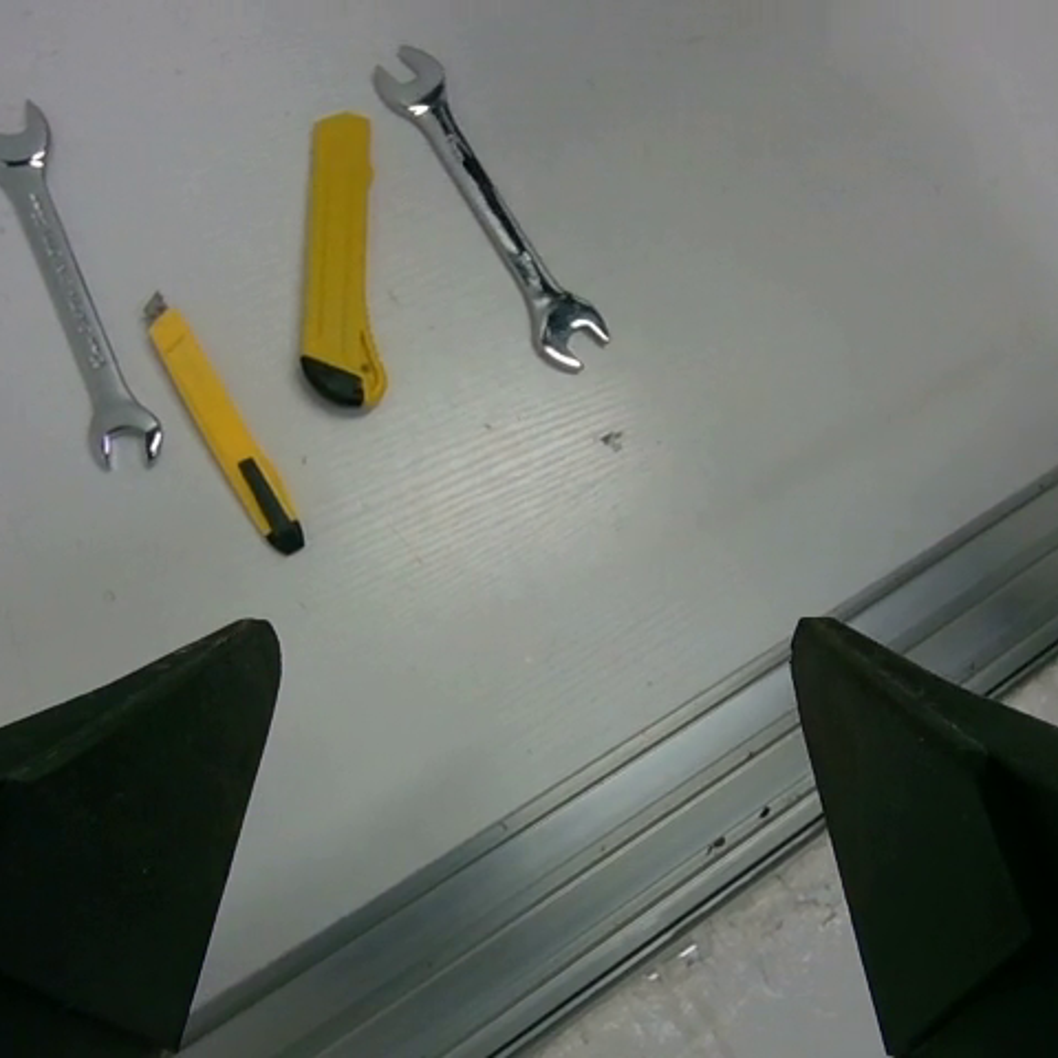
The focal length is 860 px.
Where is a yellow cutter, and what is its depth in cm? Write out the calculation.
Pixel: (254, 479)
Endpoints: (148, 303), (297, 550)
Span in the image = √((297 − 148)² + (550 − 303)²) = 288 px
Actual span ≈ 10.8 cm
Depth = focal length × actual span ÷ span in the image = 860 × 10.8 ÷ 288 = 32.2 cm
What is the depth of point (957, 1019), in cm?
8.9
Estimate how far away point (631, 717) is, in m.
0.358
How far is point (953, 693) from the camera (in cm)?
10.4
